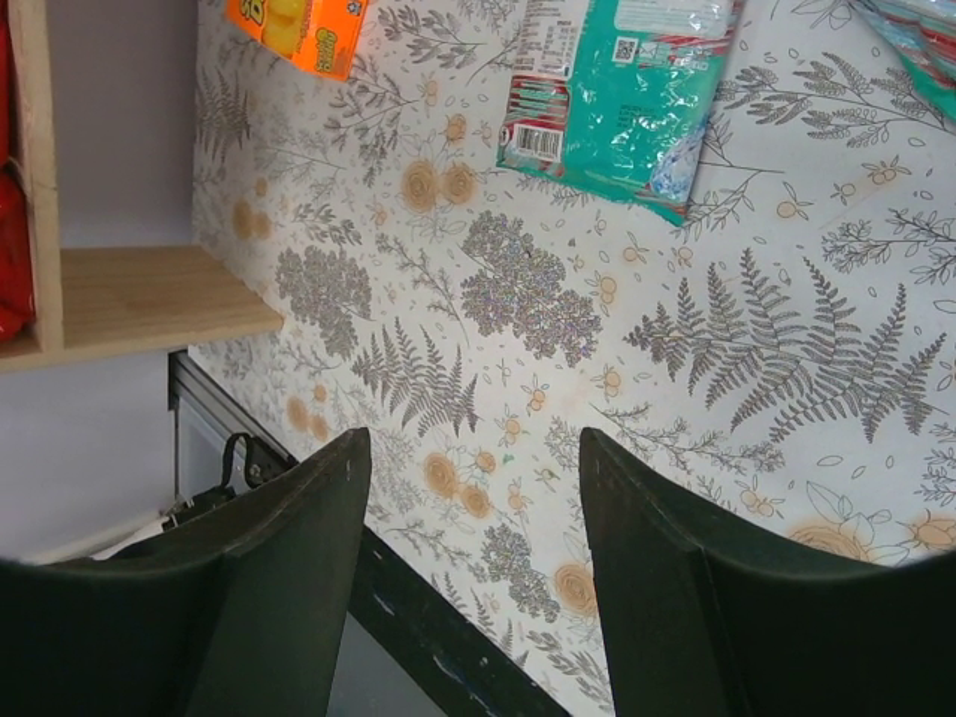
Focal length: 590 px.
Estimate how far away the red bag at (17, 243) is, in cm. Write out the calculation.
Real size ≈ 11.1 cm
Edges: (17, 187), (17, 333)
Size in pixels = 333 - 187 = 146 px
Depth = focal length · real size / size in pixels = 590 · 11.1 / 146 = 44.9 cm
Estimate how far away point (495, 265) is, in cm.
42.4
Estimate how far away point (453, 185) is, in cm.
43.5
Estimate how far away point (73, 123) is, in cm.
60.6
